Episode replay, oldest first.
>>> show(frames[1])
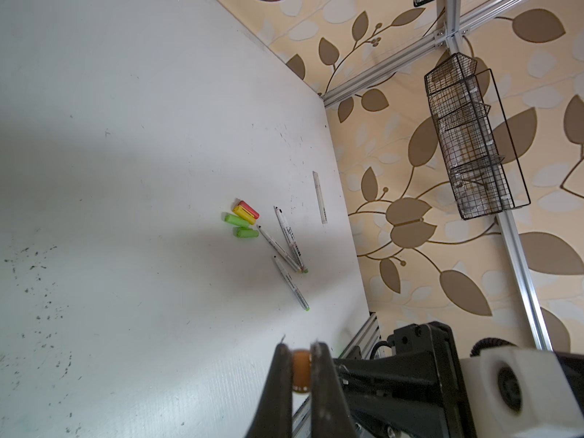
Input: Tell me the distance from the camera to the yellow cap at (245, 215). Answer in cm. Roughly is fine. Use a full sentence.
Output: The yellow cap at (245, 215) has a depth from the camera of 39 centimetres.
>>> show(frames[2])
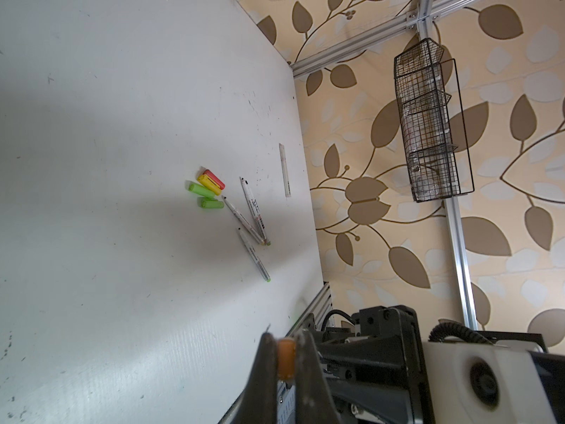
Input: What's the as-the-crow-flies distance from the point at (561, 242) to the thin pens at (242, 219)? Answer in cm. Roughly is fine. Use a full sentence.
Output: The real-world distance between the point at (561, 242) and the thin pens at (242, 219) is approximately 81 centimetres.
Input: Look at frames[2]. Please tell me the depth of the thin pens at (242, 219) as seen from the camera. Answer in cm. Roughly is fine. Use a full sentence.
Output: The distance between the lens and the thin pens at (242, 219) is 43 centimetres.
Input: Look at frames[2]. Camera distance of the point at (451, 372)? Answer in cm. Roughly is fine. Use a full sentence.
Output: The point at (451, 372) lies at roughly 14 centimetres from the camera.
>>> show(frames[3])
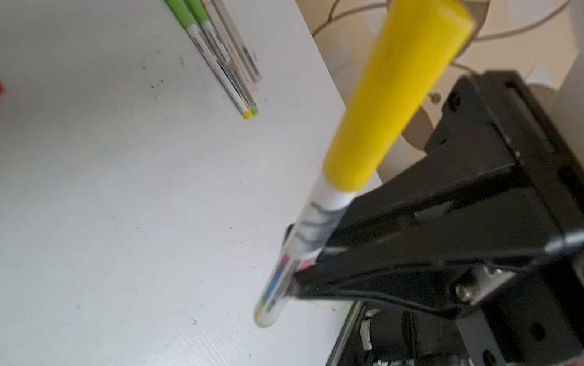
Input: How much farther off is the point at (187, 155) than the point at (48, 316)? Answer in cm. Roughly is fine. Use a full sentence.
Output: The distance from the camera to the point at (187, 155) exceeds that to the point at (48, 316) by 12 centimetres.
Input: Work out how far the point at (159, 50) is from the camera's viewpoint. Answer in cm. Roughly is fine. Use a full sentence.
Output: The point at (159, 50) lies at roughly 38 centimetres from the camera.
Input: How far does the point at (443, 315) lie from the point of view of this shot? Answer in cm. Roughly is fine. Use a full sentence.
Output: The point at (443, 315) lies at roughly 14 centimetres from the camera.
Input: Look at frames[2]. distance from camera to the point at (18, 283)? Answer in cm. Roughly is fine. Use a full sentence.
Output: Measured from the camera, the point at (18, 283) is 18 centimetres away.
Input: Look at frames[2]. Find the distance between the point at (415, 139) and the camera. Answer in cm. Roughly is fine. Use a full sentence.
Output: Seen from the camera, the point at (415, 139) lies at a depth of 64 centimetres.
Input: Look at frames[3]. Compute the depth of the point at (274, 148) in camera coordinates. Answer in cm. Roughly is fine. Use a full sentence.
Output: Seen from the camera, the point at (274, 148) lies at a depth of 46 centimetres.
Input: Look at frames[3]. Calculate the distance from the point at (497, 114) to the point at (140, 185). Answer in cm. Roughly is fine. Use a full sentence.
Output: The point at (497, 114) and the point at (140, 185) sit about 27 centimetres from each other.
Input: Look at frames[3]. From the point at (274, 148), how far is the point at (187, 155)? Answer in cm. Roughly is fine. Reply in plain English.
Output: Straight-line distance, the point at (274, 148) to the point at (187, 155): 13 centimetres.
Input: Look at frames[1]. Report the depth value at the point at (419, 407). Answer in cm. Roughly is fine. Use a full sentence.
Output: The point at (419, 407) sits 15 centimetres from the camera.
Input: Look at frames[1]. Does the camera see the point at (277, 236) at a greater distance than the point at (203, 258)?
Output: yep
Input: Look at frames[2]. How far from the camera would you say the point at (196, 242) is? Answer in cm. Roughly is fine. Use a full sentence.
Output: The distance between the lens and the point at (196, 242) is 33 centimetres.
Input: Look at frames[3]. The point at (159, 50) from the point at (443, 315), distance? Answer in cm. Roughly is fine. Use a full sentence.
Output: Taking depth into account, the point at (159, 50) and the point at (443, 315) are 34 centimetres apart.
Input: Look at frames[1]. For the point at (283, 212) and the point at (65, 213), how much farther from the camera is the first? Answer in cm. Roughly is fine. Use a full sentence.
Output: The distance from the camera to the point at (283, 212) exceeds that to the point at (65, 213) by 27 centimetres.
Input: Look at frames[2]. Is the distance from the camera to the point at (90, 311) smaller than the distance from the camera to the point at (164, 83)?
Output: yep
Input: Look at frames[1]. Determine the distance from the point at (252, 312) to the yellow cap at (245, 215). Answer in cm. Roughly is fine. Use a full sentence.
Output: The estimated distance from the yellow cap at (245, 215) to the point at (252, 312) is 14 centimetres.
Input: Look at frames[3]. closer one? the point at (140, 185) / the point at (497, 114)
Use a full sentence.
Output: The point at (140, 185) and the point at (497, 114) differ in depth, and the closer of them is the point at (497, 114).
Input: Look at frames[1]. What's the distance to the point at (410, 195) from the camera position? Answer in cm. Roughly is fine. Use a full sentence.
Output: From where the picture was taken, the point at (410, 195) is about 76 centimetres away.
